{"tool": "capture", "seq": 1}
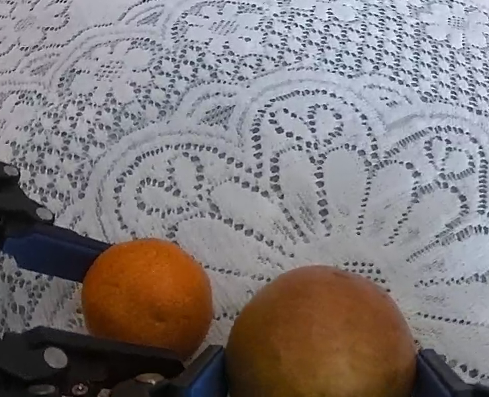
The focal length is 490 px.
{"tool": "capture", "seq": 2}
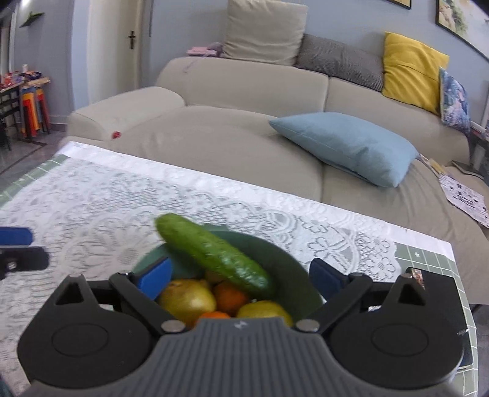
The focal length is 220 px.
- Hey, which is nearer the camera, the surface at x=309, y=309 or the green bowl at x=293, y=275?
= surface at x=309, y=309
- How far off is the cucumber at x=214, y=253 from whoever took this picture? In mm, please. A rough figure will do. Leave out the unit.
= 228
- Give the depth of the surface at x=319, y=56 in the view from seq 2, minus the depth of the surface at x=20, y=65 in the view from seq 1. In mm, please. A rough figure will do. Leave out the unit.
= 688
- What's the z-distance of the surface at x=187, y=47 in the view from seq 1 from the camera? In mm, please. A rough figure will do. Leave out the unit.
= 278
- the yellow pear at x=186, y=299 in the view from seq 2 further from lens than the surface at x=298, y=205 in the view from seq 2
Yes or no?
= no
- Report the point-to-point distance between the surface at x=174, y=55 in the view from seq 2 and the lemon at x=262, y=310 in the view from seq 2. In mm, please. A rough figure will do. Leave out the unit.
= 1623
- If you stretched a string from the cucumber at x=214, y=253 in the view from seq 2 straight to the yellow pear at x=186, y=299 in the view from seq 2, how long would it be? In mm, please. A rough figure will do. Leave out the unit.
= 55
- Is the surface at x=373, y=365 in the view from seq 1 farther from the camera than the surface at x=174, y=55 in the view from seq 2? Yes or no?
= no
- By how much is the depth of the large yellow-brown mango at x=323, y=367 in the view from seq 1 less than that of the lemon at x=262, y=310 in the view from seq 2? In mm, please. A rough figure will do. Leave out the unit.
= 102
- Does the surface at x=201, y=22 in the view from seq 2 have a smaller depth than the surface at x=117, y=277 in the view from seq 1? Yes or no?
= no
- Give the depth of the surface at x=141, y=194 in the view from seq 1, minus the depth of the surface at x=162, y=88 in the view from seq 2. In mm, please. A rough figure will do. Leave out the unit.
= -902
